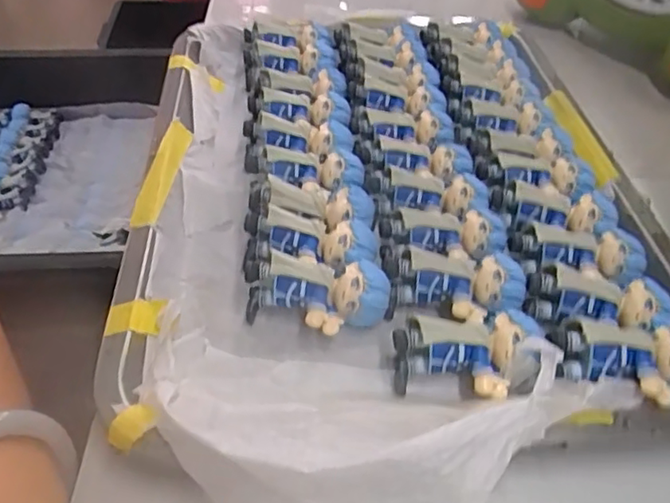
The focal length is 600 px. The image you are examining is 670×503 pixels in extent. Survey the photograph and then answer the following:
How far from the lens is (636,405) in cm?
22.7

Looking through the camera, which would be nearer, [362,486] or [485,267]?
[362,486]

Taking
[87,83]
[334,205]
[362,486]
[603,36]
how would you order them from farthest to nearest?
[87,83]
[603,36]
[334,205]
[362,486]

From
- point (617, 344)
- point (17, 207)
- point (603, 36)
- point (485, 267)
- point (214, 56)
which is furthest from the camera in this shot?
point (17, 207)

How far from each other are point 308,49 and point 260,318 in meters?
0.21

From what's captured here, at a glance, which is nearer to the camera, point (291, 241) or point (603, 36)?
point (291, 241)

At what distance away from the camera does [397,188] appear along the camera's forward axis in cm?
31.3

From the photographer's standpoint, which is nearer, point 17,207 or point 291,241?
point 291,241

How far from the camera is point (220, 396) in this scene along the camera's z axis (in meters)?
0.23

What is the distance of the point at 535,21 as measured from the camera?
509 millimetres

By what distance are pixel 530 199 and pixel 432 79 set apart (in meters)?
0.12

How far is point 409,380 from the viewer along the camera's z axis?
25.5 centimetres

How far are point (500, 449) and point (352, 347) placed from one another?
89mm

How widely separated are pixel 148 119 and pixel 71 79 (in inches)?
4.71

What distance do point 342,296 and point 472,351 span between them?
0.06 m

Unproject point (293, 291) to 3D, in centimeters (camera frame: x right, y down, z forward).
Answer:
(-1.8, 1.7, 26.4)

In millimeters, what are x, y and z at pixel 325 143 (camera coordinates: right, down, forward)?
(-5, -61, 341)

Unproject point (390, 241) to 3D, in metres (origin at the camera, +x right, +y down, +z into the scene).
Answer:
(0.027, -0.005, 0.295)

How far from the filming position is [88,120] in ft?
2.80

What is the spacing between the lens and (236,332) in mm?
272

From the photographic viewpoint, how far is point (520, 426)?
0.20m

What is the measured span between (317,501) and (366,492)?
1.6cm

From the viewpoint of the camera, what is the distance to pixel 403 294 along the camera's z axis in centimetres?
27.8
